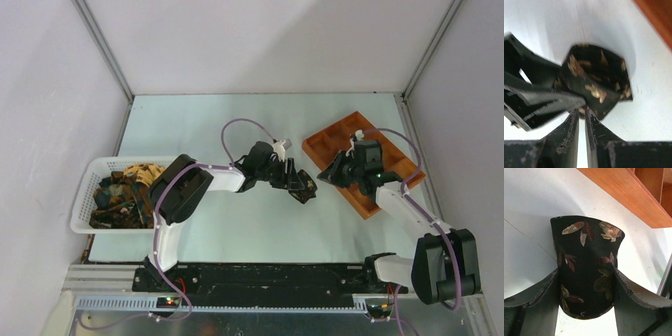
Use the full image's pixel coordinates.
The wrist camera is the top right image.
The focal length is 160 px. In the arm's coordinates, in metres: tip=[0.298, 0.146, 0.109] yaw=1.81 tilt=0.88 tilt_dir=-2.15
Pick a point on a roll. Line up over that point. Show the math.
Roll: at (597, 82)
Spot straight below the gripper: (617, 94)
Gap right in the image ≈ -0.016 m
Gap up in the image ≈ 0.015 m
Image right, in the arm's axes = (cos(yaw), sin(yaw)) = (cos(1.81), sin(1.81)) = (-0.237, 0.972)
Image up, in the arm's axes = (-sin(yaw), cos(yaw)) = (-0.972, -0.237)
Move = gap right * image right + gap up * image up = -0.016 * (-0.237, 0.972) + 0.015 * (-0.972, -0.237) = (-0.011, -0.019) m
Goal = tip + move = (0.298, 0.146) + (-0.011, -0.019) = (0.287, 0.127) m
Length of the move = sqrt((-0.011)^2 + (-0.019)^2) = 0.022 m
Lined up before moving (within 0.02 m)? 0.022 >= 0.02, so no
